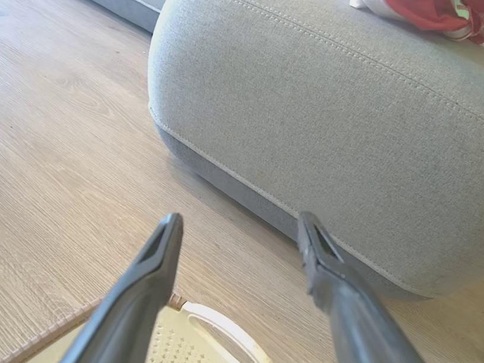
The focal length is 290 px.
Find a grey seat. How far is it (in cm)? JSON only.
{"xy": [347, 129], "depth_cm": 33.1}
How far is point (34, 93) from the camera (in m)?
0.63
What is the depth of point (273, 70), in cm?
34.6
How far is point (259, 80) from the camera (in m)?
0.36
